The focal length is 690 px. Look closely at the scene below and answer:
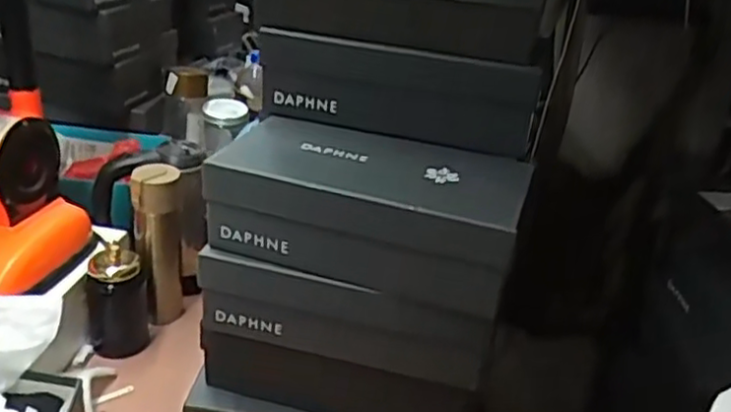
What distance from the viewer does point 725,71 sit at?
3.372 ft

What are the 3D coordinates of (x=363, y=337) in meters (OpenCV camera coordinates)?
(-0.002, 0.128, 0.674)

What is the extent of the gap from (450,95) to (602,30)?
0.40 metres

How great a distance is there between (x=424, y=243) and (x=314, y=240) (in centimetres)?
10.6

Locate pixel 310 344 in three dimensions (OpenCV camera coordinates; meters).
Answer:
(-0.055, 0.139, 0.699)

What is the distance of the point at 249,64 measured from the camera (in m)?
1.52

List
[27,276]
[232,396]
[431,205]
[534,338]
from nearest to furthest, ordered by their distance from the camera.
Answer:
[431,205] → [232,396] → [27,276] → [534,338]

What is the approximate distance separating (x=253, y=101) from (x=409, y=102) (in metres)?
0.79

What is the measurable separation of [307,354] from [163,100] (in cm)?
75.7

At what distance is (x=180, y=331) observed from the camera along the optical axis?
3.401ft

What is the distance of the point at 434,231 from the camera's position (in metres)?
0.60

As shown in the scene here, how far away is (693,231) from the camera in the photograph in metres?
1.11

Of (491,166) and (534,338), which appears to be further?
(534,338)

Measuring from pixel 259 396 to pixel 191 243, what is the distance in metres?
0.40

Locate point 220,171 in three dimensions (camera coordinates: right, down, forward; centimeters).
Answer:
(-13.6, -3.3, 65.0)

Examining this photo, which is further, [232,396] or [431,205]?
[232,396]

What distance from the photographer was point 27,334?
0.77 meters

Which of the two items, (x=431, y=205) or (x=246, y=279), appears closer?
(x=431, y=205)

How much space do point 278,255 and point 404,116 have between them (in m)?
0.20

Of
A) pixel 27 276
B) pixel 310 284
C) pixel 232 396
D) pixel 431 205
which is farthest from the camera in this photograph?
pixel 27 276

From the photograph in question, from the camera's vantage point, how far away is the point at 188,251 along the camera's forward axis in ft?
3.70

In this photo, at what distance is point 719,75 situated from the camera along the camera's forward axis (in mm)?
1017

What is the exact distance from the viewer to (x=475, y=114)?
0.70 meters
